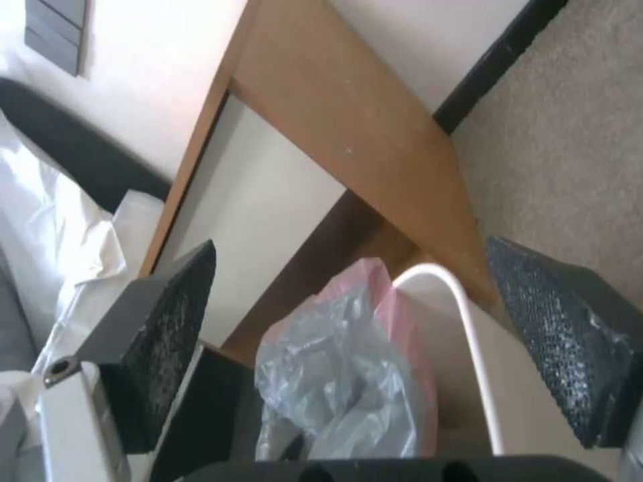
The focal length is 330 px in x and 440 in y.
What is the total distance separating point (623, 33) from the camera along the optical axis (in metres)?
0.465

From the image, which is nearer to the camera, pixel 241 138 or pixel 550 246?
pixel 241 138

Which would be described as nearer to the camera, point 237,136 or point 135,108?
point 237,136

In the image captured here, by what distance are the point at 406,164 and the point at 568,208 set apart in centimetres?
22.4

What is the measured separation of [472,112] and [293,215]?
46.4 centimetres

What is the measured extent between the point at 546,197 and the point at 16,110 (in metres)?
1.000

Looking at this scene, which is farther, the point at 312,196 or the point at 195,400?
the point at 195,400

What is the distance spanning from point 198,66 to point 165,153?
0.198 m

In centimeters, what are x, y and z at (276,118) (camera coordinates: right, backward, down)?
(-4.7, -33.2, -9.3)

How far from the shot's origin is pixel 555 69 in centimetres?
53.6

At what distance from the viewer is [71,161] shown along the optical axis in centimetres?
70.6

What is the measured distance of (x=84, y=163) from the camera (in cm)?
71.6

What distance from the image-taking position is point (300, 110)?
359 mm

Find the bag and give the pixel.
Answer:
(348, 374)

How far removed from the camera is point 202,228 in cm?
42.2

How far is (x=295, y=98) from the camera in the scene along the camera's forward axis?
36.4 centimetres

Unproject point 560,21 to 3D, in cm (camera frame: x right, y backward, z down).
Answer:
(41.3, -56.0, -28.5)

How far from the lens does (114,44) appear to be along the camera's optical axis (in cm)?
62.2
